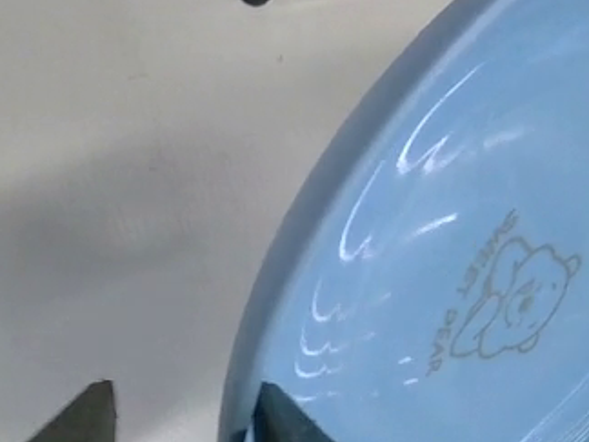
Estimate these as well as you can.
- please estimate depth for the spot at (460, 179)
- about 16.7 centimetres
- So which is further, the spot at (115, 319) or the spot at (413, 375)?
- the spot at (115, 319)
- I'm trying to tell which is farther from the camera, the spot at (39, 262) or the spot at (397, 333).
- the spot at (39, 262)
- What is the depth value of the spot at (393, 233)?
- about 16.2 centimetres
